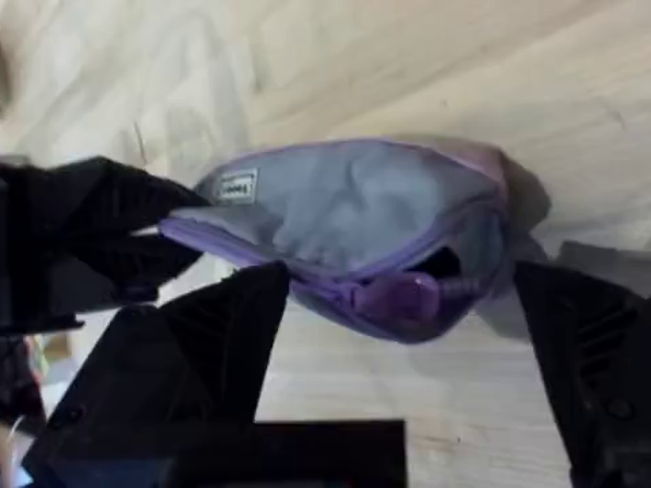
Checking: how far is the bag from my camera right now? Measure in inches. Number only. 8.6
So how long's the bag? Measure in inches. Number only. 6.8
